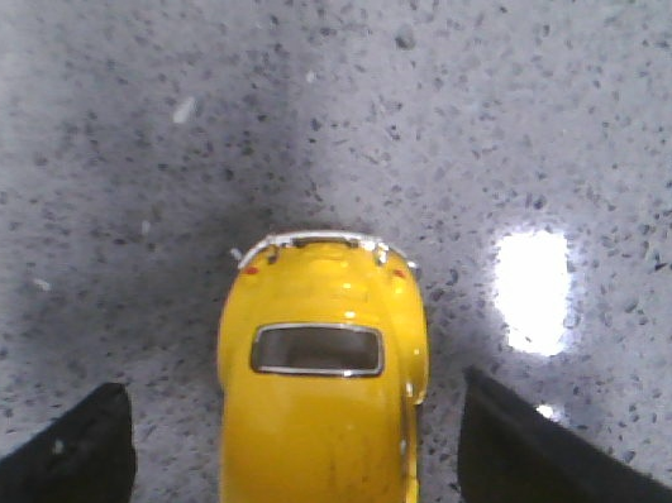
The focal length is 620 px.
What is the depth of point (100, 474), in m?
0.099
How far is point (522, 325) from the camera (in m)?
0.144
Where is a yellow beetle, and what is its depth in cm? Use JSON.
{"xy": [322, 348], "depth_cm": 11.5}
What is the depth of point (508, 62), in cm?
14.1
